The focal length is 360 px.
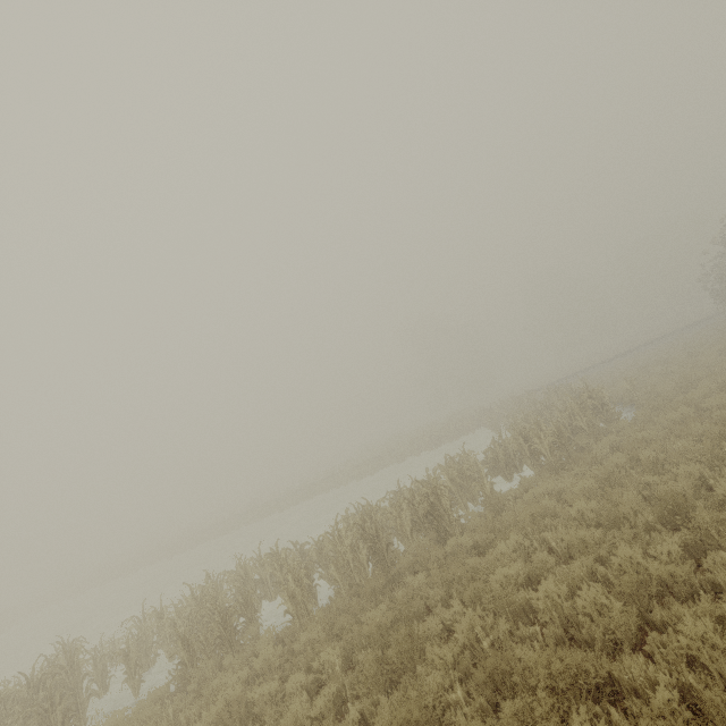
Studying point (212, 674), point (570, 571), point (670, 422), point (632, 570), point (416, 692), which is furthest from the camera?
point (670, 422)

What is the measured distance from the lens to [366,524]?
10797 mm

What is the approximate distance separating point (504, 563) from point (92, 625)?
2867 centimetres

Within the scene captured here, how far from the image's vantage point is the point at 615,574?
18.5 ft

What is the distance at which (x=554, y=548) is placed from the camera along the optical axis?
293 inches

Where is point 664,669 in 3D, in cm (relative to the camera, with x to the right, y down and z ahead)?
(327, 333, 394)

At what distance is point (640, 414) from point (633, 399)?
4.96m

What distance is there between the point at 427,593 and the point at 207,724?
449 centimetres

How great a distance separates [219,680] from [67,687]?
534 centimetres

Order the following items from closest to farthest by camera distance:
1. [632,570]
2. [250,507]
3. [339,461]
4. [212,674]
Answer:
[632,570]
[212,674]
[250,507]
[339,461]

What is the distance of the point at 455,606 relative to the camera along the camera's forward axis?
6430mm

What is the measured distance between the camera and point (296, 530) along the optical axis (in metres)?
25.5

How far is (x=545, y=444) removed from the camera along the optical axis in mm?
11906

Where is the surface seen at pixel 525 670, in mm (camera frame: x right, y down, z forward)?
(2018, 3818, 4500)

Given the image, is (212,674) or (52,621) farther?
(52,621)

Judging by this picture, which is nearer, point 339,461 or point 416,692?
point 416,692

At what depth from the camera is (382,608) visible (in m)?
7.09

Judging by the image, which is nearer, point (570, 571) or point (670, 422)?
point (570, 571)

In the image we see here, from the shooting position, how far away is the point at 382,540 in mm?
9820
